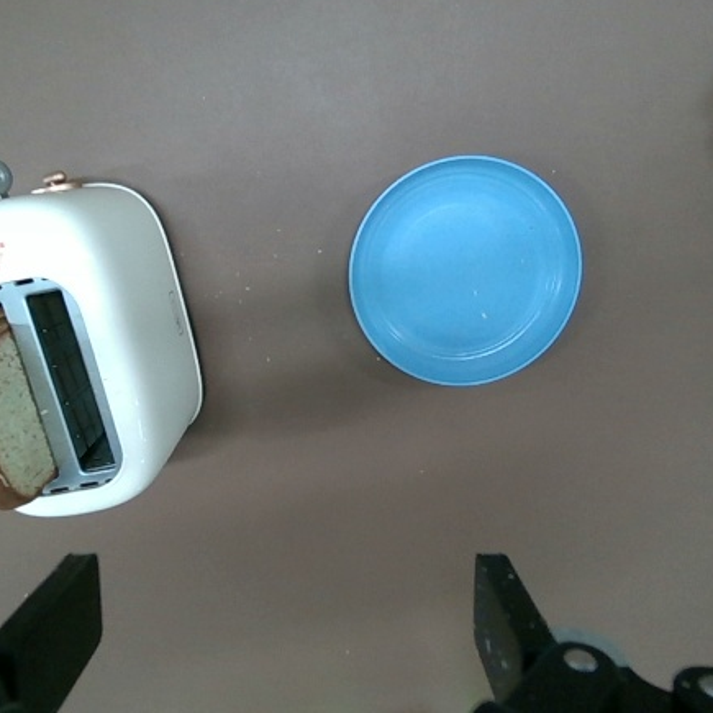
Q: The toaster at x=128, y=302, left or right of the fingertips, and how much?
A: 12.7 centimeters to the left
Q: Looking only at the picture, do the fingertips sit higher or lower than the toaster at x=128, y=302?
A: Lower
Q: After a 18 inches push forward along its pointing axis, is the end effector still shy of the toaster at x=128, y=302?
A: No
